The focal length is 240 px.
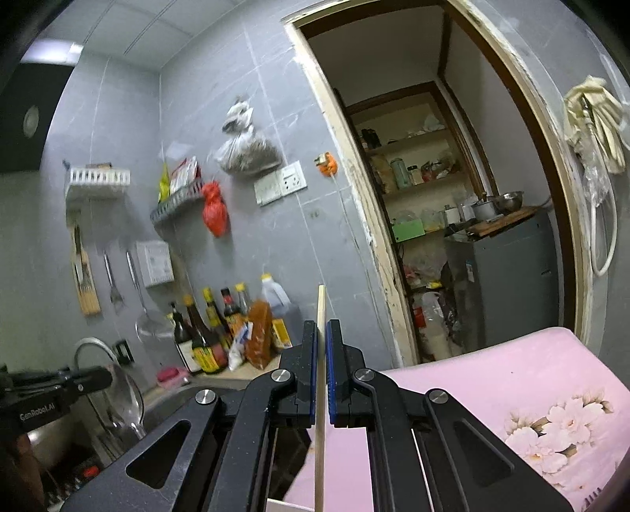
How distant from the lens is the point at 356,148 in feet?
2.18

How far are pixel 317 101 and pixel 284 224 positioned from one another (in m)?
0.41

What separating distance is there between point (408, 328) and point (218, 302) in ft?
2.23

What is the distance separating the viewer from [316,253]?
27.96 inches

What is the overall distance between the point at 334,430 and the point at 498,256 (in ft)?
3.13

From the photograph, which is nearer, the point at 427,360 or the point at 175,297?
the point at 175,297

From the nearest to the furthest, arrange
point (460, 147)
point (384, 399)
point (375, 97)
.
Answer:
point (384, 399) → point (460, 147) → point (375, 97)

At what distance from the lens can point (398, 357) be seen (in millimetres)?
681

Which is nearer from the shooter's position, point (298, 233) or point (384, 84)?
point (298, 233)

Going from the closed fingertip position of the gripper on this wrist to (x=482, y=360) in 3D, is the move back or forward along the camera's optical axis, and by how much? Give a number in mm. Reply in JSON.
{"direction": "forward", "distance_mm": 196}

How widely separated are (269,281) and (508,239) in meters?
0.99

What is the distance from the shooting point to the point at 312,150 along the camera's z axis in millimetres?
660

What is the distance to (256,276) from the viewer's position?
31.15 inches

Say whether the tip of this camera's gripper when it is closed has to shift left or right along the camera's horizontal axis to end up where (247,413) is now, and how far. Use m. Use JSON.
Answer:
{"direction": "left", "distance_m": 0.021}

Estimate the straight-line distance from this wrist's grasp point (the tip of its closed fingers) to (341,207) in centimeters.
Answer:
57.5

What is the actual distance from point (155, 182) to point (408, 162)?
1.80 m

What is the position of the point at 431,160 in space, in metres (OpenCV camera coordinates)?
(0.952, -0.865, 1.705)

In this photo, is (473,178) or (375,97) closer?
(473,178)

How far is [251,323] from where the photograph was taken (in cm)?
68.1

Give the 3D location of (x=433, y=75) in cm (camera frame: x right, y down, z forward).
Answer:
(97.0, -158.4, 136.2)

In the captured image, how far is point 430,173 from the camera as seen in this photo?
66.30 inches

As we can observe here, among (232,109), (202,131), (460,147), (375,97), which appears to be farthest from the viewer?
(375,97)

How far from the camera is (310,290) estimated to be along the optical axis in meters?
0.73

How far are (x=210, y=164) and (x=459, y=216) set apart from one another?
170.4 centimetres

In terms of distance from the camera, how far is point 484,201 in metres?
1.06

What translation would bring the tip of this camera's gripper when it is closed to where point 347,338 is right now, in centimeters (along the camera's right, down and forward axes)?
(9.5, 18.8, 59.1)

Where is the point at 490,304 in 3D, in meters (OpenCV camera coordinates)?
(0.766, 0.173, 0.859)
